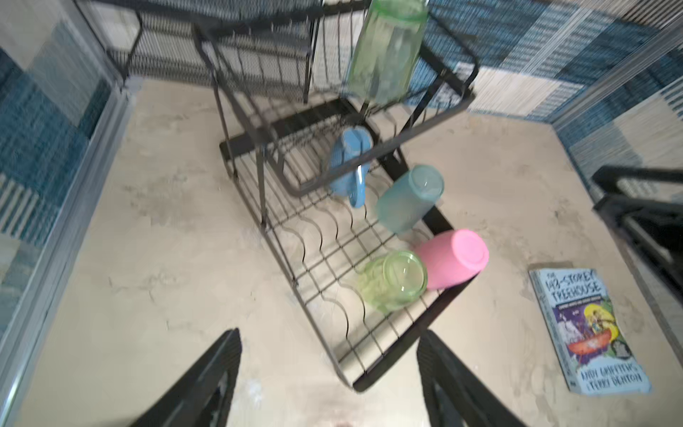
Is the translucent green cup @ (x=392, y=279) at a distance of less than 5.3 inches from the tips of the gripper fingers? No.
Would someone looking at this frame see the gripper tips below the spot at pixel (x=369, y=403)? No.
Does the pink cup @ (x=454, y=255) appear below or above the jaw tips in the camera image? Above.
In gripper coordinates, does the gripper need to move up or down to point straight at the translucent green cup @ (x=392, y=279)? Down.
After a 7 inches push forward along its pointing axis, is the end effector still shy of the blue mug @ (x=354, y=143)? Yes.
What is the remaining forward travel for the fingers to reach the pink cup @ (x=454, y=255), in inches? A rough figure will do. 8 inches.
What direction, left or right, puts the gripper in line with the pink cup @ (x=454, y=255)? Right.
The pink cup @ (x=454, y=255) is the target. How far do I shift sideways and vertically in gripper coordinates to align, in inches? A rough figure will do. Right by 7 inches / down by 5 inches.
